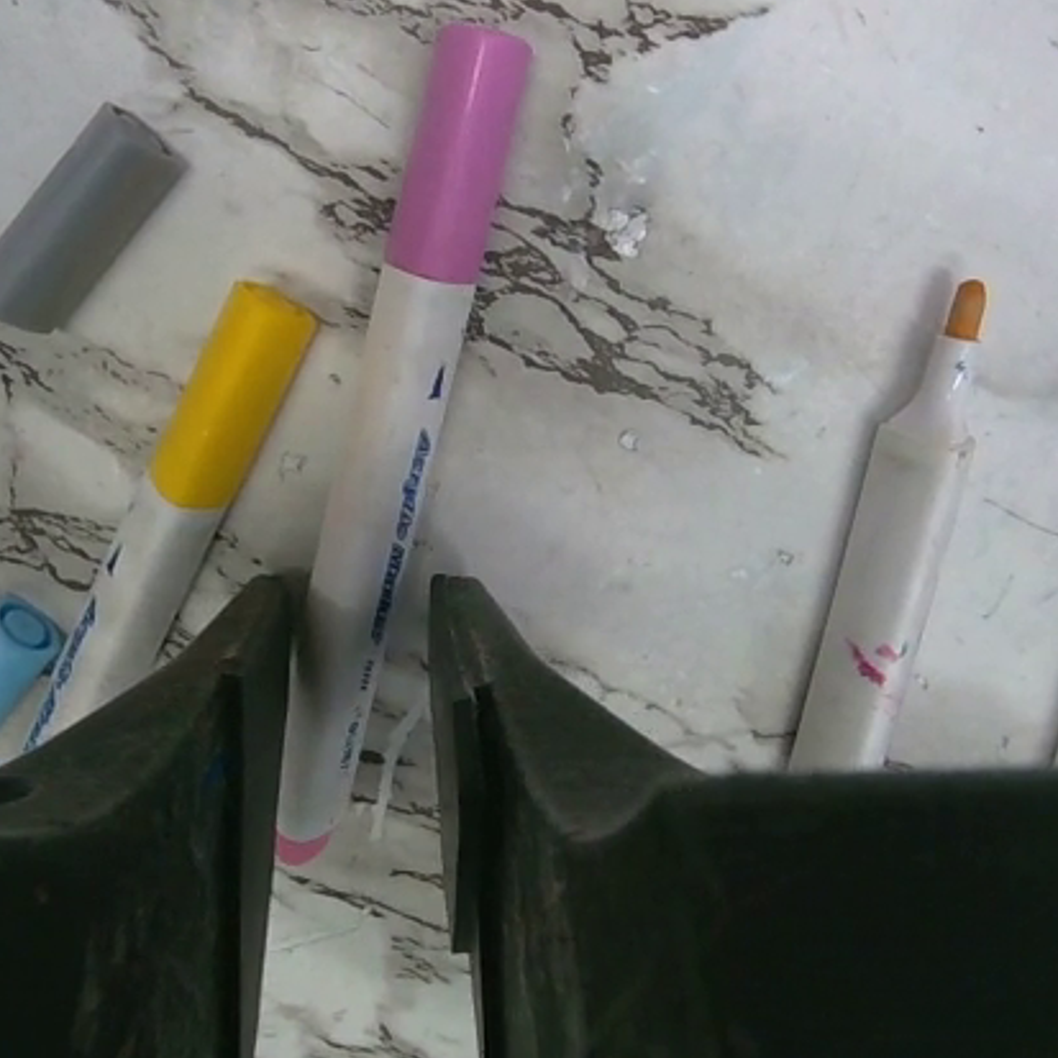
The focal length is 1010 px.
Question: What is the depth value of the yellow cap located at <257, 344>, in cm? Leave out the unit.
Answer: 13.3

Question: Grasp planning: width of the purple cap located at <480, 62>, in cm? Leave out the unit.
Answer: 1.2

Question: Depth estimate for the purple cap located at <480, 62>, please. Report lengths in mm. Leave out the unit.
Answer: 120

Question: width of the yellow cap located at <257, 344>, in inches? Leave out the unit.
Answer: 0.5

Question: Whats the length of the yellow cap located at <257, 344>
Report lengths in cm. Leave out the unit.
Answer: 3.2

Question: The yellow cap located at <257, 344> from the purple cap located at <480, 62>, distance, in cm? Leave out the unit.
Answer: 4.5

